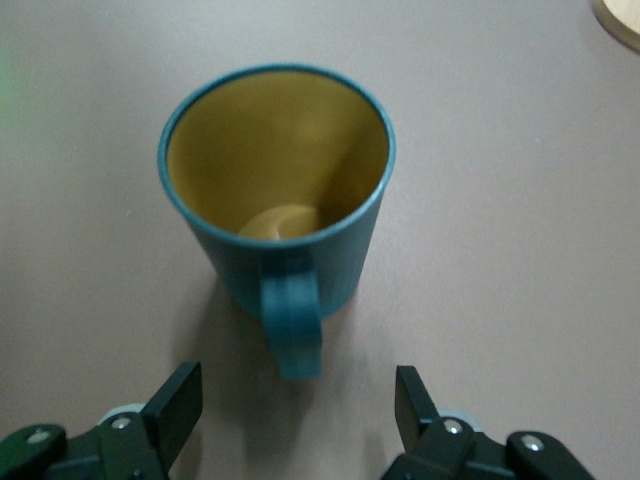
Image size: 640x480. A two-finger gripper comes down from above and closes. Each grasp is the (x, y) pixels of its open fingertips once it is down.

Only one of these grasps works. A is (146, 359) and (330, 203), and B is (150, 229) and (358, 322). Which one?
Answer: B

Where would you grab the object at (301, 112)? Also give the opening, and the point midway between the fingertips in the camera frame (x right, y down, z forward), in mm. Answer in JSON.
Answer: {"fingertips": [[179, 250], [395, 180]], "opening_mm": 90, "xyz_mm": [-12, -12, 152]}

